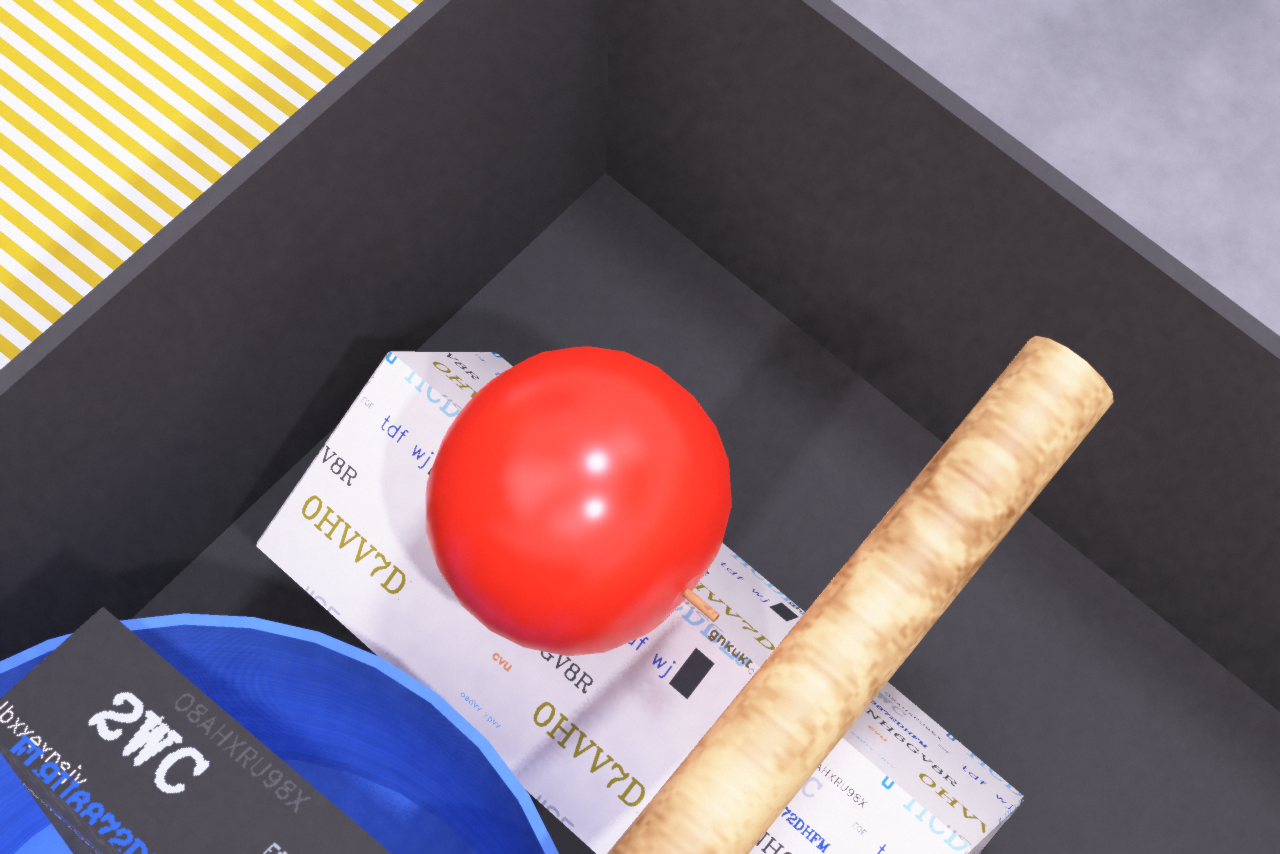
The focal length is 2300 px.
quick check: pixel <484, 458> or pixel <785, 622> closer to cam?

pixel <484, 458>

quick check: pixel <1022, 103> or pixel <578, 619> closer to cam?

pixel <578, 619>

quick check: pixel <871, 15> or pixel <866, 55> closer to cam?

pixel <866, 55>

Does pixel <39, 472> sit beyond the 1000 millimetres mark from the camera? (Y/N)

N

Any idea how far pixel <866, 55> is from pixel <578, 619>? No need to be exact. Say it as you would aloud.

one hundred sixty-nine millimetres

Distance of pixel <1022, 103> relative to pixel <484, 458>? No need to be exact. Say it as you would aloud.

one thousand four hundred two millimetres

